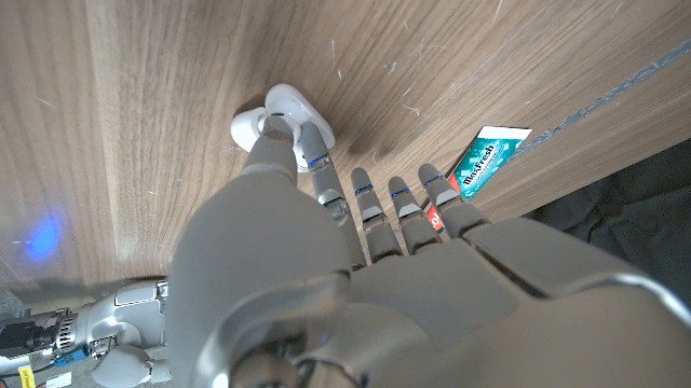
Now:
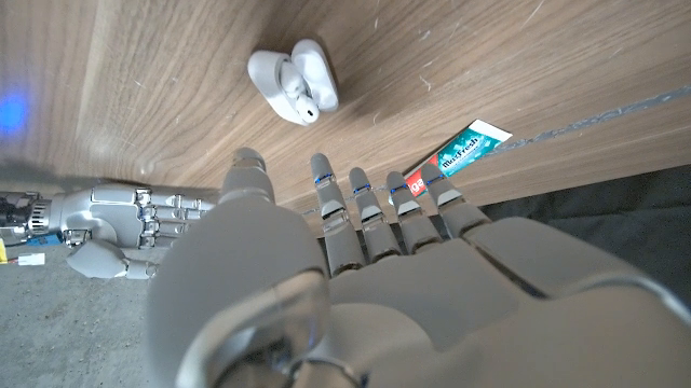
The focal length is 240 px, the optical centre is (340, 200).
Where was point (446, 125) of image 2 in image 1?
[452, 142]
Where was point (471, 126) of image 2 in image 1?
[480, 135]
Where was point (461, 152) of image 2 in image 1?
[479, 164]
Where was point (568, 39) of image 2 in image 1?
[552, 16]
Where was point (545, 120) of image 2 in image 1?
[565, 102]
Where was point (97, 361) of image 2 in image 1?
out of view
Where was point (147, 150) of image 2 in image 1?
[176, 246]
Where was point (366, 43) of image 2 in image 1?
[337, 94]
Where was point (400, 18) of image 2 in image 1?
[361, 61]
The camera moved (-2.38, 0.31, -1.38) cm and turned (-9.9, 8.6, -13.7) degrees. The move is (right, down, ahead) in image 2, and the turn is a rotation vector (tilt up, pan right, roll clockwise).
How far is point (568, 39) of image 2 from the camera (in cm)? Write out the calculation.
Match in image 1: (552, 16)
Lens distortion: small, but non-square pixels can throw off triangulation
Depth by eye ≈ 16.5 cm
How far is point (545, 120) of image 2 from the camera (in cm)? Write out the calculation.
Match in image 1: (565, 102)
Lens distortion: small, but non-square pixels can throw off triangulation
Depth by eye ≈ 25.1 cm
